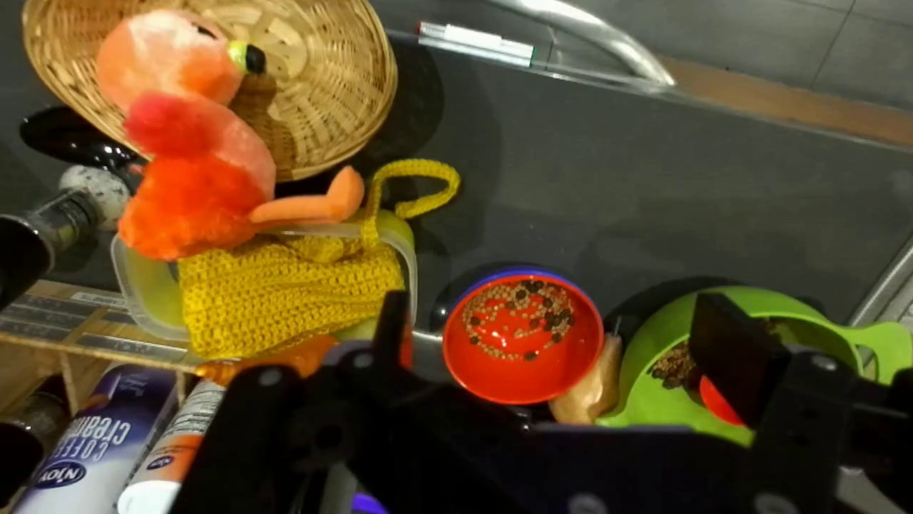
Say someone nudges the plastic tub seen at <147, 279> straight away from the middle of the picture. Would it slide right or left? Left
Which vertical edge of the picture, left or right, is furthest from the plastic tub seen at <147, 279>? Right
